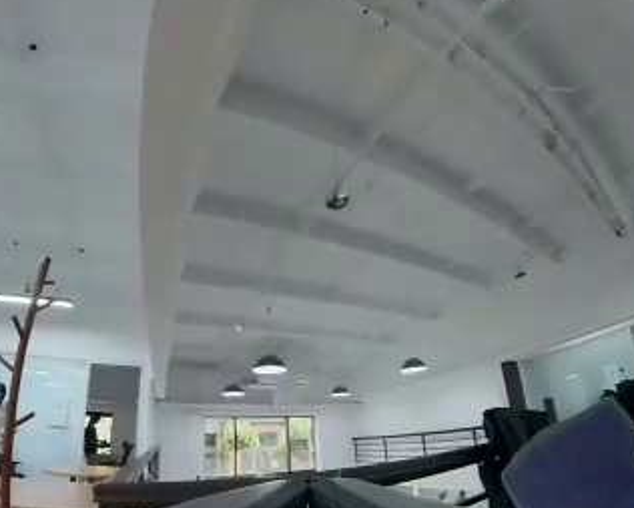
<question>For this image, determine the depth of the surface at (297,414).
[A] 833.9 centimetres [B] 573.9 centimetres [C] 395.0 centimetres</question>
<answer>[B] 573.9 centimetres</answer>
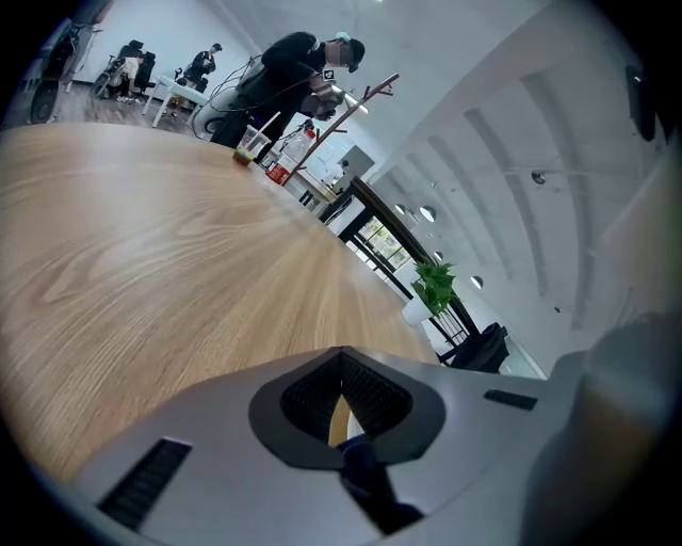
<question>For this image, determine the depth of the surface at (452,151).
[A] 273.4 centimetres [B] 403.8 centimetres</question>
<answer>[A] 273.4 centimetres</answer>
